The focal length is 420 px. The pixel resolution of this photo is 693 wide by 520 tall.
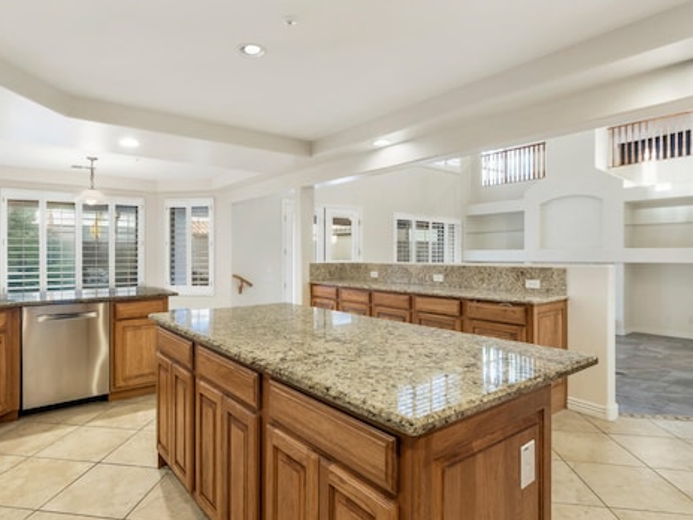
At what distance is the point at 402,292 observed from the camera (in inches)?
166

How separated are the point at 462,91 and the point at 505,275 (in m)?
1.72

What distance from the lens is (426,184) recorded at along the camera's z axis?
9047 millimetres

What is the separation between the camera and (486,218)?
10364 mm

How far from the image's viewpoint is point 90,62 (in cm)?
243

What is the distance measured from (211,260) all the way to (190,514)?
4.93 m

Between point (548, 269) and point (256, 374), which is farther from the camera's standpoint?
point (548, 269)

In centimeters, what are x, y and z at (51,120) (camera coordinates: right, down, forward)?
(-215, -102, 291)

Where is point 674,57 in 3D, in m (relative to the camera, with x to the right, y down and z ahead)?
(1.68, -1.05, 2.31)

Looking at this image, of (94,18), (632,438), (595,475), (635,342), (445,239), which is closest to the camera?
(94,18)

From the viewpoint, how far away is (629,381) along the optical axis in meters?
4.59

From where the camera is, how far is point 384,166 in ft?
13.3

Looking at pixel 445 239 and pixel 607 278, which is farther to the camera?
pixel 445 239

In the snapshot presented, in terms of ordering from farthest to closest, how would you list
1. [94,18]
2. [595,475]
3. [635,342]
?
[635,342]
[595,475]
[94,18]

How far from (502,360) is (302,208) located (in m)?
3.82

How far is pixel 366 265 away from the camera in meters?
5.40

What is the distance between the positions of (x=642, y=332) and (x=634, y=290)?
2.38 feet

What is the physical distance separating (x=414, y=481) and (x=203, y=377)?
1.18m

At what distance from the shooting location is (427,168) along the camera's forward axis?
9101 millimetres

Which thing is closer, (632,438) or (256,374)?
(256,374)

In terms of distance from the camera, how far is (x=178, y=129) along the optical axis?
3.45 metres

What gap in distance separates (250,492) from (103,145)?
3385mm

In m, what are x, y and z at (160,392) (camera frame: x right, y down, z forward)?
(-1.10, 0.77, 2.40)
